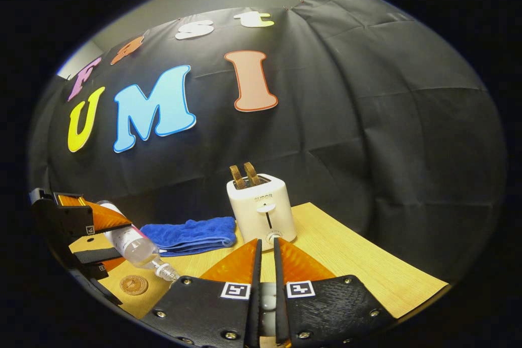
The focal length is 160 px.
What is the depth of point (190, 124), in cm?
45.6
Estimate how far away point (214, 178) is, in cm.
50.1
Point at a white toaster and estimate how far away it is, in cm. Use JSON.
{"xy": [261, 207], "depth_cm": 30.3}
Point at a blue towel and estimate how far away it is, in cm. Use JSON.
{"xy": [194, 237], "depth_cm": 36.5}
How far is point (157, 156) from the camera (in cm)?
44.2
